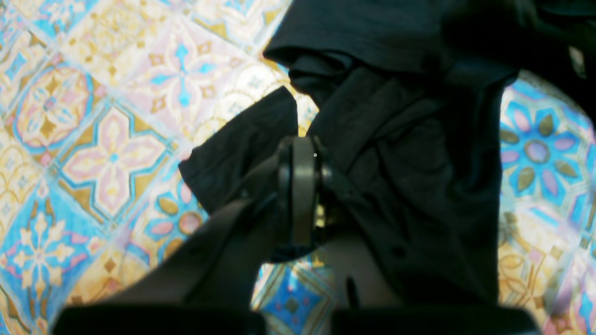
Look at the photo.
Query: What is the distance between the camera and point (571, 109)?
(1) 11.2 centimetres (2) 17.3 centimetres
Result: 2
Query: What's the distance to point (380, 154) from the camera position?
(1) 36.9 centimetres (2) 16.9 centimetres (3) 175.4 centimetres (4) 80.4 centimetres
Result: 2
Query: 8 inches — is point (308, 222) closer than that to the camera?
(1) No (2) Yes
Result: 2
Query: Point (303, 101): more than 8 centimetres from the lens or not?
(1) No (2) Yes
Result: 2
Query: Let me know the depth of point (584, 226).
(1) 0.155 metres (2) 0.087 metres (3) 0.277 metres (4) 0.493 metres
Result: 1
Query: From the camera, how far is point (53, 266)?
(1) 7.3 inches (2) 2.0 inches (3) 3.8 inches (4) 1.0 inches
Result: 1
